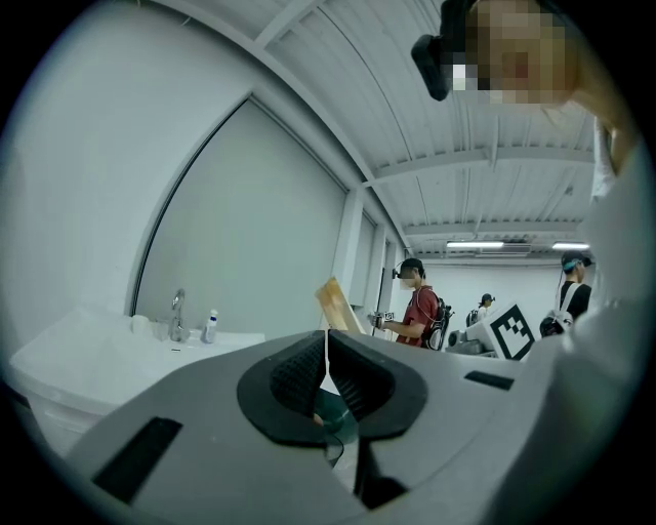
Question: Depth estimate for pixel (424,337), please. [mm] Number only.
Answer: 920

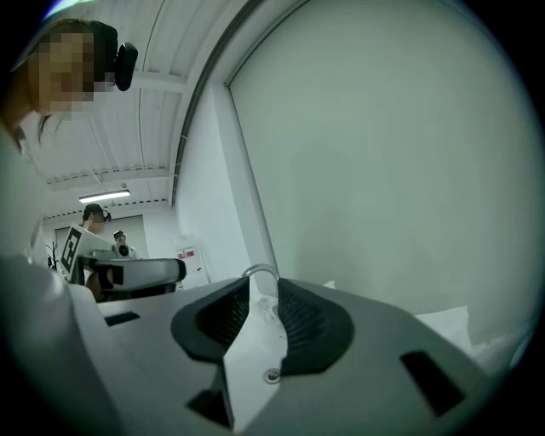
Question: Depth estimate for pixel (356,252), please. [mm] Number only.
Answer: 387

